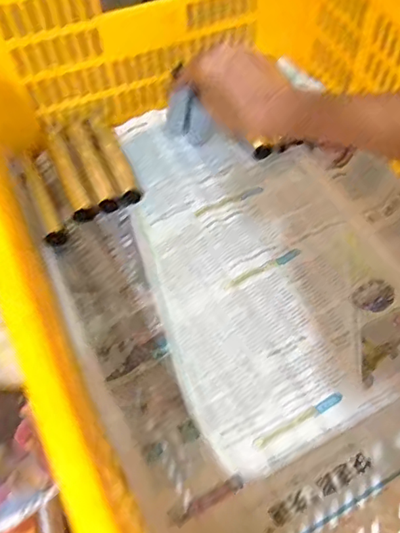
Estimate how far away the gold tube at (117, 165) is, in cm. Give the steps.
Endpoints: (94, 116), (135, 203)
Physical span ≈ 11.2 cm
Span in the image = √((135 − 94)² + (203 − 116)²) = 96 px
Focal length ≈ 520 px
Distance = focal length × physical span / span in the image = 520 × 11.2 / 96 = 60.7 cm
